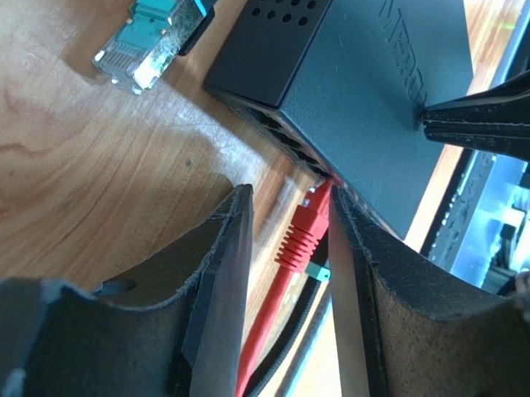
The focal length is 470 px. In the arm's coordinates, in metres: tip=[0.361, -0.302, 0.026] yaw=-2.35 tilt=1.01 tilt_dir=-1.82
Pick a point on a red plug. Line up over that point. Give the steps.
Red plug: at (308, 226)
Going straight down, the gripper lands at: (256, 187)
Offset right in the picture ~ 0.011 m
Offset up in the picture ~ -0.016 m
Picture right, in the arm's axes = (cos(yaw), sin(yaw)) = (cos(-2.35), sin(-2.35)) = (-0.703, -0.711)
Picture up, in the arm's axes = (-sin(yaw), cos(yaw)) = (0.711, -0.703)
Move = offset right * picture right + offset up * picture up = 0.011 * (-0.703, -0.711) + (-0.016) * (0.711, -0.703) = (-0.019, 0.003) m
Target = tip + move = (0.361, -0.302) + (-0.019, 0.003) = (0.342, -0.299) m
Length of the move = sqrt((-0.019)**2 + 0.003**2) = 0.019 m
Lined up already (within 0.02 m)? 0.019 < 0.02, so yes
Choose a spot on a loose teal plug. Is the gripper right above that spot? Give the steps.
Loose teal plug: at (162, 22)
Going straight down, the gripper lands at: (256, 187)
Offset right in the picture ~ -0.041 m
Offset up in the picture ~ 0.062 m
Picture right, in the arm's axes = (cos(yaw), sin(yaw)) = (cos(-2.35), sin(-2.35)) = (-0.703, -0.711)
Picture up, in the arm's axes = (-sin(yaw), cos(yaw)) = (0.711, -0.703)
Move = offset right * picture right + offset up * picture up = -0.041 * (-0.703, -0.711) + 0.062 * (0.711, -0.703) = (0.073, -0.014) m
Target = tip + move = (0.361, -0.302) + (0.073, -0.014) = (0.434, -0.316) m
Length of the move = sqrt(0.073**2 + (-0.014)**2) = 0.074 m
Lined up (within 0.02 m)? 0.074 >= 0.02, so no
